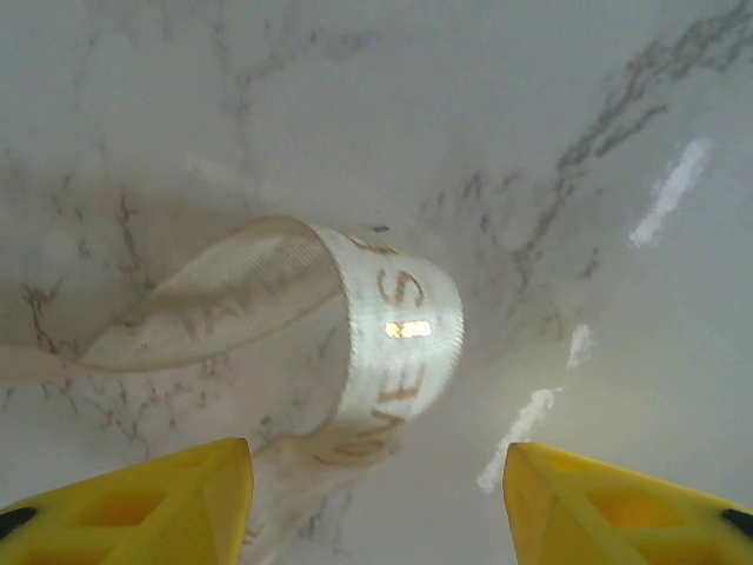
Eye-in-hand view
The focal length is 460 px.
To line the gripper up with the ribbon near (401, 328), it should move 0.4 cm to the right and 3.4 cm up.
